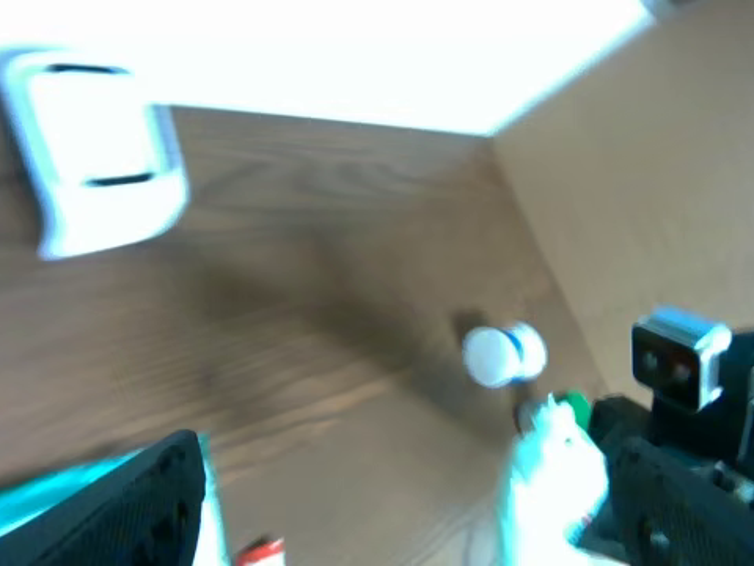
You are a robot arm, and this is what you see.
### For alignment with the green packet, would you move the gripper left or right?
left

### Depth estimate for the green packet, please. Use cm. Leave out the unit.
29

